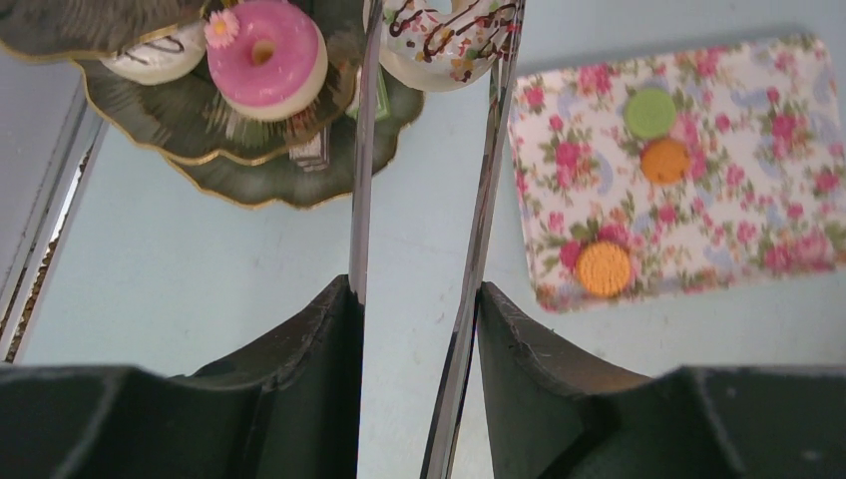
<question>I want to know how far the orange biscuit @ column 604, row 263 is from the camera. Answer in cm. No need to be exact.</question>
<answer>39</answer>
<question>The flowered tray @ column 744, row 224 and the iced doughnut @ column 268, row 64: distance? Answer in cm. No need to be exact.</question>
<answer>42</answer>
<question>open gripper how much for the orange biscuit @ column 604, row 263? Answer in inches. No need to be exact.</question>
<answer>2</answer>
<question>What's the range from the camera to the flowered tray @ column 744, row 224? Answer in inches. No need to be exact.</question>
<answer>16</answer>
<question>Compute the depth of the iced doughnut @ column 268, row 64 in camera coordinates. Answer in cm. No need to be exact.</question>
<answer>24</answer>
